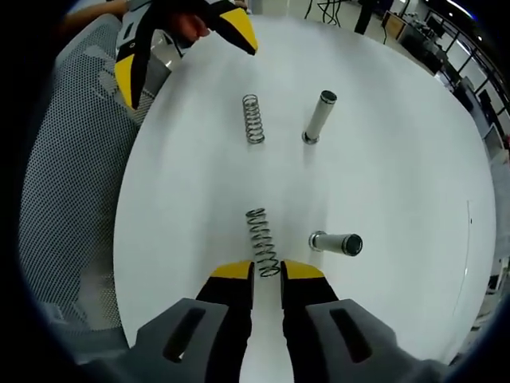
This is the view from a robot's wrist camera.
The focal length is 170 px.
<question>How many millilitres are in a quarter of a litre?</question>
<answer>250 millilitres</answer>
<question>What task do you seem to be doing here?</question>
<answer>You seem to be picking up small metal parts, perhaps to put springs and cylindrical pieces together.</answer>
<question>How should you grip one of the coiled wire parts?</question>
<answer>Close your jaws gently across its sides so the coils don't bend or slip out.</answer>
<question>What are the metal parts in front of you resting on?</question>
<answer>A white table</answer>
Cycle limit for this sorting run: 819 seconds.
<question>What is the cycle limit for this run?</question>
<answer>819 seconds</answer>
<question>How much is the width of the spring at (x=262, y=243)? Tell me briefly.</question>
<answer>It measures about 1.6cm.</answer>
